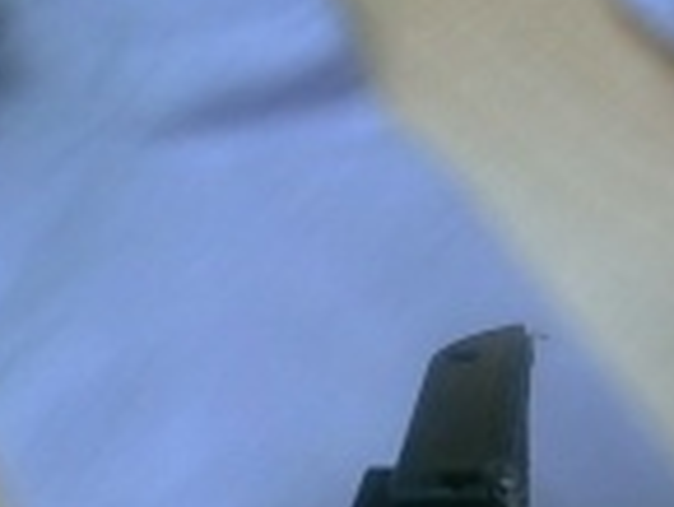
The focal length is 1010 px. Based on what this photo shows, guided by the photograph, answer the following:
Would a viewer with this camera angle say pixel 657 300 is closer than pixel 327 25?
Yes

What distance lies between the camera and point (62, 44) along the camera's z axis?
0.193 metres

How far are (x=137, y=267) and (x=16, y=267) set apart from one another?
0.020 m

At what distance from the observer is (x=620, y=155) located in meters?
0.170

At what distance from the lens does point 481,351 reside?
91 mm

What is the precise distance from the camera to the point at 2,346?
166mm

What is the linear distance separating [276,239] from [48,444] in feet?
0.149

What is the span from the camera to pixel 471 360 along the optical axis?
0.292ft

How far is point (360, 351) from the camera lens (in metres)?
0.155

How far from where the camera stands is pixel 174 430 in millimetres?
152

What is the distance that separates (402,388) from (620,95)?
0.068m

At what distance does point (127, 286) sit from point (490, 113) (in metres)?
0.067

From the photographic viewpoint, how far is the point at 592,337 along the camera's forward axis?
0.153m

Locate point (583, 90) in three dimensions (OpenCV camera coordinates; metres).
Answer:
(0.044, -0.029, 0.178)

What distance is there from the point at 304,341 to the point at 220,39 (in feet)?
0.173

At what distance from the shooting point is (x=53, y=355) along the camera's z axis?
0.163m

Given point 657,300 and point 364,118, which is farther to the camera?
point 364,118

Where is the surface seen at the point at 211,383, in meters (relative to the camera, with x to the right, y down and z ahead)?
(-0.018, 0.020, 0.156)

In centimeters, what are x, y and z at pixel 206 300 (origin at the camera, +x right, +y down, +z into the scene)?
(-1.9, 0.8, 16.3)

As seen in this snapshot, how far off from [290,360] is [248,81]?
48 mm
